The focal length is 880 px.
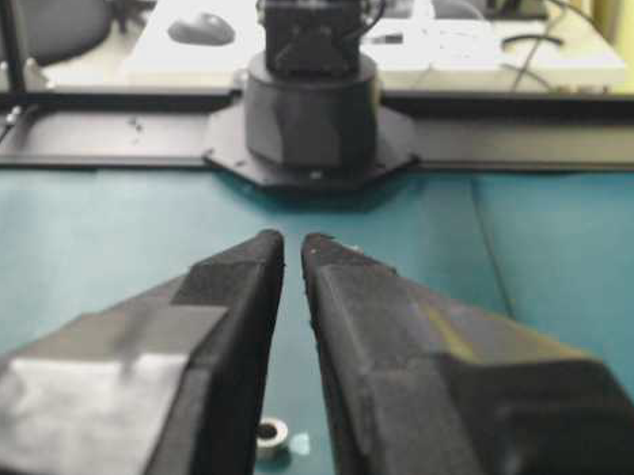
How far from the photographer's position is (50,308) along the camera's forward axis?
2.024 ft

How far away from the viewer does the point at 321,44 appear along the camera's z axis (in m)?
0.70

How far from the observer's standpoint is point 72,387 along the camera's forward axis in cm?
7.6

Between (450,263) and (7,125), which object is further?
(7,125)

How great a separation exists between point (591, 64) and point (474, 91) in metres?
0.26

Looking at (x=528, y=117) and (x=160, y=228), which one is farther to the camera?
(x=528, y=117)

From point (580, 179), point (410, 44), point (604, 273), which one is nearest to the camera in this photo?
point (604, 273)

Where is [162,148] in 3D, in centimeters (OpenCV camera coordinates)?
(-14.8, -8.5, 84.1)

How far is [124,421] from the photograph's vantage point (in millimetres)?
72

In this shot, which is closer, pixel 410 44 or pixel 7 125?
pixel 7 125

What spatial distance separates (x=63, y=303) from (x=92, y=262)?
53mm

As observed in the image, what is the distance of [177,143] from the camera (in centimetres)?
85.1

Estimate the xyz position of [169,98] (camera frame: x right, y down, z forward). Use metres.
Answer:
(-0.153, -0.144, 0.912)

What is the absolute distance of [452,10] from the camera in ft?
4.16

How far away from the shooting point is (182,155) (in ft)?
2.72

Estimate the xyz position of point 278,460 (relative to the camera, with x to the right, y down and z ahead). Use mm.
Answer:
(-22, 127, 505)

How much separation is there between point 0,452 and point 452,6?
4.224 ft

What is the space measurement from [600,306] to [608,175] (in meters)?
0.22

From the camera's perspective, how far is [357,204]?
0.76 metres

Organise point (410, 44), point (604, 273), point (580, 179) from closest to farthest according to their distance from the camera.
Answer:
point (604, 273) < point (580, 179) < point (410, 44)

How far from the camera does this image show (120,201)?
0.75m

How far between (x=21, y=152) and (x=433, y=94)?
418mm

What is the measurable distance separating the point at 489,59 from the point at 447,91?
195mm
